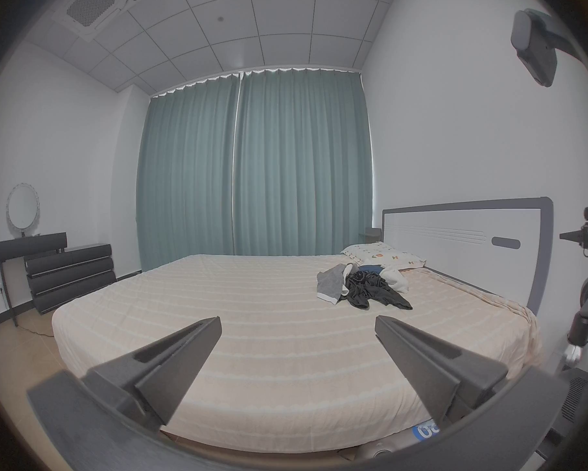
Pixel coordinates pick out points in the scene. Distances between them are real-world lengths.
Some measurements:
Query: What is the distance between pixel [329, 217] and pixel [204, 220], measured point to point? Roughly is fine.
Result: 1.6m
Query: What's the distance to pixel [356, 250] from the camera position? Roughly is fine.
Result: 1.4m
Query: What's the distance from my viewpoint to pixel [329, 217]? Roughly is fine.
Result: 2.0m
